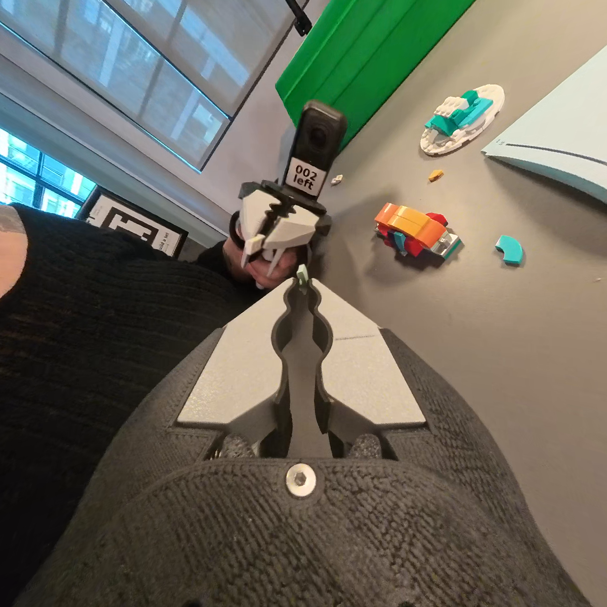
Does the pale blue booklet located at x=558, y=144 or the glossy green box located at x=354, y=65 sit farther from the camera? Tell me briefly. The glossy green box lies farther out.
Does the curved teal tile located at x=509, y=249 or the spot at x=260, y=166 sit farther from the camera? Tell me briefly. The spot at x=260, y=166 lies farther out.
Does the spot at x=61, y=414 or the smooth grey table located at x=492, y=361 sit farther from the camera? Tell me briefly. The spot at x=61, y=414 lies farther out.
Does the spot at x=399, y=351 or the spot at x=509, y=62 sit farther from the camera? Tell me briefly. The spot at x=509, y=62 lies farther out.
Does the spot at x=525, y=9 or the spot at x=22, y=515 sit farther from the camera? Tell me briefly. The spot at x=525, y=9 lies farther out.
How far is it from the spot at x=260, y=166 over to the smooth grey table located at x=492, y=361? No need to be exact. Tell me briefly. It's about 3.23 metres.
Less than 0.4 metres between the lens and the spot at x=70, y=231? Yes
